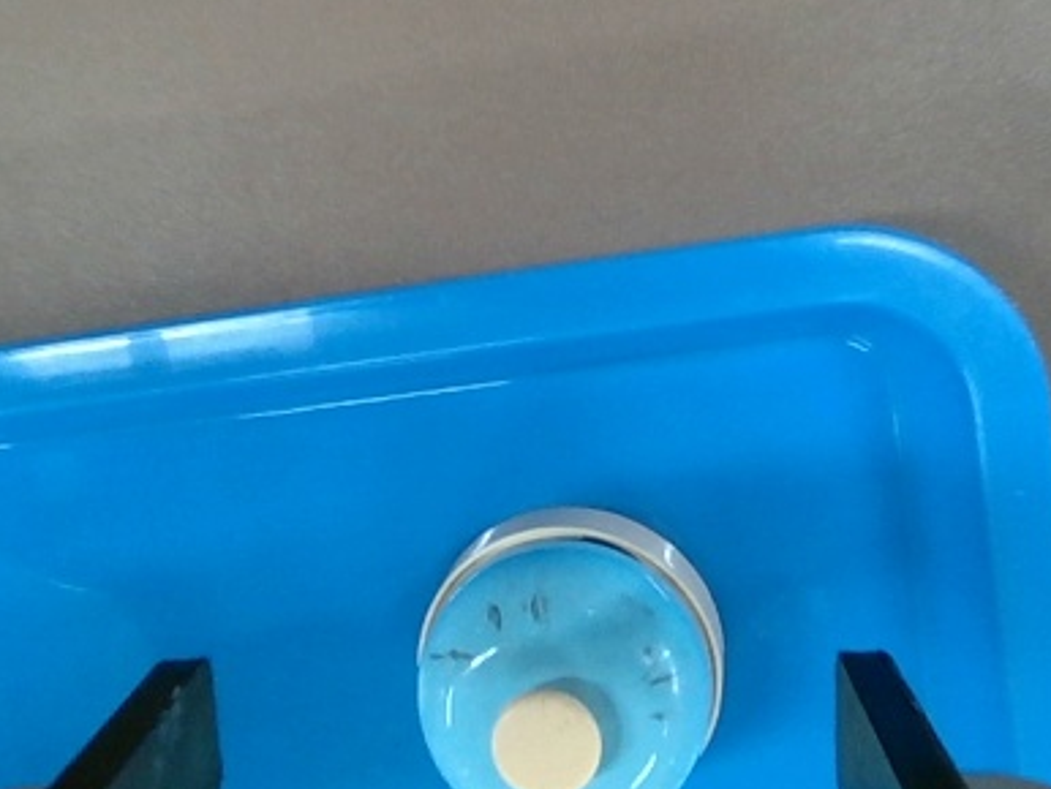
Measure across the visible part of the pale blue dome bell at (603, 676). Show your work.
True size ≈ 5.8 cm
Opposite edges: (420, 676), (720, 676)
Size in pixels = 720 − 420 = 300 px
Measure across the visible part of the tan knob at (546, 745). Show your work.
True size ≈ 1.9 cm
Opposite edges: (494, 745), (600, 745)
Size in pixels = 600 − 494 = 106 px
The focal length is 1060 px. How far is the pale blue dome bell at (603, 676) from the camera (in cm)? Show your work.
Depth = focal length × true size / size in pixels = 1060 × 5.8 / 300 = 20.5 cm
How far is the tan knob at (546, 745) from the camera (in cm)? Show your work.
Depth = focal length × true size / size in pixels = 1060 × 1.9 / 106 = 19.0 cm
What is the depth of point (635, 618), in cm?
19.8
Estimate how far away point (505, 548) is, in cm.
21.6
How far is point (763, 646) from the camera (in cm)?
22.6
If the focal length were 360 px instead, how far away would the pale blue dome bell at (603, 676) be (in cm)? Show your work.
Depth = focal length × true size / size in pixels = 360 × 5.8 / 300 = 7.0 cm
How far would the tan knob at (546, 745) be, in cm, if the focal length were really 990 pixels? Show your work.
Depth = focal length × true size / size in pixels = 990 × 1.9 / 106 = 17.7 cm
